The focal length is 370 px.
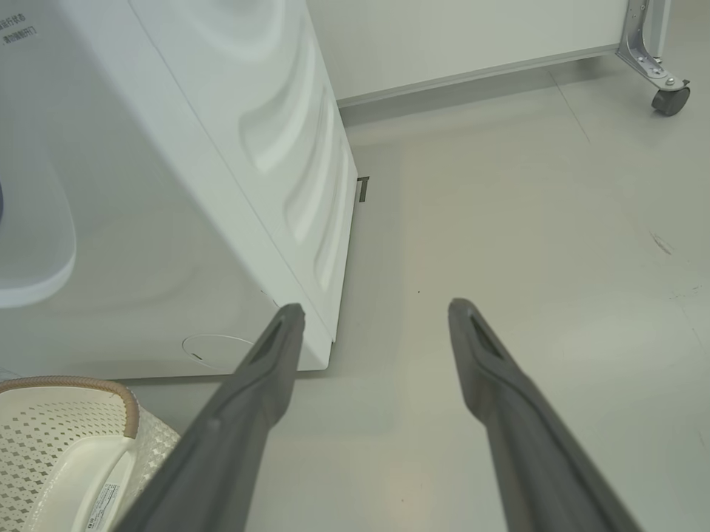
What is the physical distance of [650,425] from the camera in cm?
34.5

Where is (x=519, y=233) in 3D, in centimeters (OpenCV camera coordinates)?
(25.5, -5.0, 54.9)

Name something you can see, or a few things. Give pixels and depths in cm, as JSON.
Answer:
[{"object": "castor", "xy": [669, 100], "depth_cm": 60.8}, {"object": "washer", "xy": [163, 243], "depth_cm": 30.0}]

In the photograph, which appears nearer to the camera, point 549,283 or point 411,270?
point 549,283

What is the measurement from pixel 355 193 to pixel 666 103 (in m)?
0.593

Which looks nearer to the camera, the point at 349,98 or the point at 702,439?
the point at 702,439

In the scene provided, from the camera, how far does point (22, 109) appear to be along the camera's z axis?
218 mm

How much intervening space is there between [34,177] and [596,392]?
0.553 meters

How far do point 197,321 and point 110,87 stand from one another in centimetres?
24.8

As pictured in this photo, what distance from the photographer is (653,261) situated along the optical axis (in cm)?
45.8

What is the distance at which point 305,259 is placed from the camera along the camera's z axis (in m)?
0.424

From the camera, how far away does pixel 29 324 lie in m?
0.433

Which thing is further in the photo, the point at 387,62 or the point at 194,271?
the point at 387,62

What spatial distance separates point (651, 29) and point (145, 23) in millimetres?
927

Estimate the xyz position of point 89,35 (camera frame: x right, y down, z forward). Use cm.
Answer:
(-13.5, -11.8, 18.9)

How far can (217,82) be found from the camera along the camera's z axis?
11.45 inches

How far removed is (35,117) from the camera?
220mm

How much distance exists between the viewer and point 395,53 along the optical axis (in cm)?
71.5
